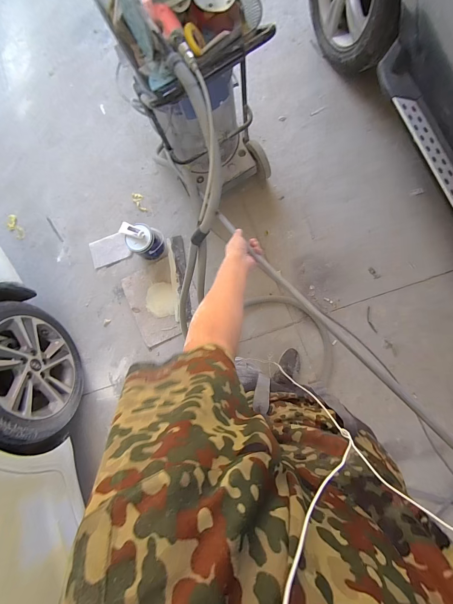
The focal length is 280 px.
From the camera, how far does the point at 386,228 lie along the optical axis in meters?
1.34

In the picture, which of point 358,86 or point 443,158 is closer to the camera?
point 443,158

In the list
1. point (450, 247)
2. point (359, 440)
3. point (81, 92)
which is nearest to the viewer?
point (359, 440)

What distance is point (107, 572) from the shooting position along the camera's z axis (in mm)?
134

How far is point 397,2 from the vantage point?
1002mm

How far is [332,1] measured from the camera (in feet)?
4.16

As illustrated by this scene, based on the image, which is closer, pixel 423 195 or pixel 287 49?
pixel 423 195

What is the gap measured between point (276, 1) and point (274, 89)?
1.759 ft

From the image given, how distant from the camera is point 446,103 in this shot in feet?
3.20

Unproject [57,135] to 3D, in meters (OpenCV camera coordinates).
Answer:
(-0.991, -0.976, 1.620)

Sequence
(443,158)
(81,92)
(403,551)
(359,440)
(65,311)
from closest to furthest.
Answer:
1. (403,551)
2. (359,440)
3. (443,158)
4. (65,311)
5. (81,92)

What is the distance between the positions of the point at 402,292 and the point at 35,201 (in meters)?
2.01

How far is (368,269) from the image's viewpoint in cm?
133.8

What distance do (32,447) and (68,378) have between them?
339mm

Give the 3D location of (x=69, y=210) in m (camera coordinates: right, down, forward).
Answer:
(-0.885, -0.519, 1.561)

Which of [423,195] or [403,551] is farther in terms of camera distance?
[423,195]

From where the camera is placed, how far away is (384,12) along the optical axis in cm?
105.9

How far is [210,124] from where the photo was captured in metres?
0.71

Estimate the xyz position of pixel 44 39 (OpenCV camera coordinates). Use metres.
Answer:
(-1.122, -1.618, 1.700)

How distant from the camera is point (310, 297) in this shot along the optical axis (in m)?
1.37

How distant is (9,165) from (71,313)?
987mm

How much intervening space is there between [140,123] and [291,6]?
1052 millimetres

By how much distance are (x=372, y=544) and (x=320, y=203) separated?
1403mm
